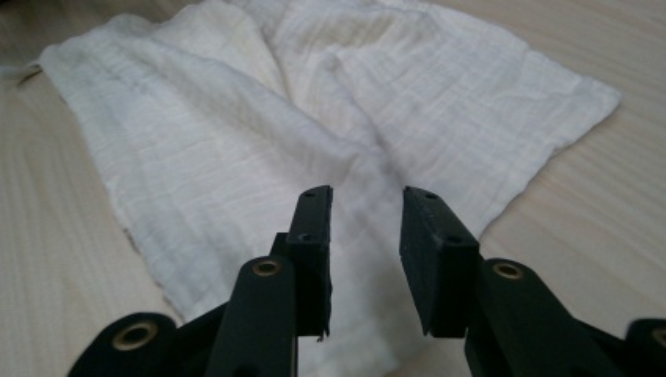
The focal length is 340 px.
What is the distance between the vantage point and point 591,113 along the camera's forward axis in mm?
182

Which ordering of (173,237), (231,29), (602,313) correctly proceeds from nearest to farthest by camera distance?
(602,313) → (173,237) → (231,29)

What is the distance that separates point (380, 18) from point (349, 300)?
0.646 feet

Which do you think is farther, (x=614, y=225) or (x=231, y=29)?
(x=231, y=29)

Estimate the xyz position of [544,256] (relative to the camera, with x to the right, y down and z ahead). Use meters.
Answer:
(0.090, 0.029, 0.145)

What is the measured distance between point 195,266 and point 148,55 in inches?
6.62

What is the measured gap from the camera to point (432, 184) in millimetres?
168

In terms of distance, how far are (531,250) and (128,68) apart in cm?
26.7

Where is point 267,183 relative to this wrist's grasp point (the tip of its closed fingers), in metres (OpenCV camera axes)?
(-0.042, -0.009, 0.062)

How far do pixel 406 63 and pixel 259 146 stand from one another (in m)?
0.106

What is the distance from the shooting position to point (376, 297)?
0.141m

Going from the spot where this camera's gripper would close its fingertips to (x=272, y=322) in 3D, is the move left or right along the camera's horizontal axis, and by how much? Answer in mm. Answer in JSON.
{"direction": "left", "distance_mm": 19}

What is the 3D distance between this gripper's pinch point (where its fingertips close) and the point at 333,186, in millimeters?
60

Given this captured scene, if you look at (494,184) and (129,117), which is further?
(129,117)

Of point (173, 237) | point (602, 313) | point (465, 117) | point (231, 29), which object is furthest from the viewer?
point (231, 29)

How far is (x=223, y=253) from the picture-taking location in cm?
15.6

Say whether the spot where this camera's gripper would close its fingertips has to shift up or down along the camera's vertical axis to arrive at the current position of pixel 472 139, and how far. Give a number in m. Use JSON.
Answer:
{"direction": "up", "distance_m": 0.033}

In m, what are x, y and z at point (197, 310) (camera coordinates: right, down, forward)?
(-0.057, 0.051, 0.142)

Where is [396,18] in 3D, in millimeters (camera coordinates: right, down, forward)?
(45, -120, 240)

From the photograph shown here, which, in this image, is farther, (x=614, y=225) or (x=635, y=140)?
(x=635, y=140)

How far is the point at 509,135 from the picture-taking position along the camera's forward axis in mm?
180

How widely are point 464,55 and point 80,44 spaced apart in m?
0.276

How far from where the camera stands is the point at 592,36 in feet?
0.708

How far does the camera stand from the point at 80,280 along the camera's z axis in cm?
15.4

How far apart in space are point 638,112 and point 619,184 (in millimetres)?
53

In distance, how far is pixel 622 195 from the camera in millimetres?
157

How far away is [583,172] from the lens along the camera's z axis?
0.165 metres
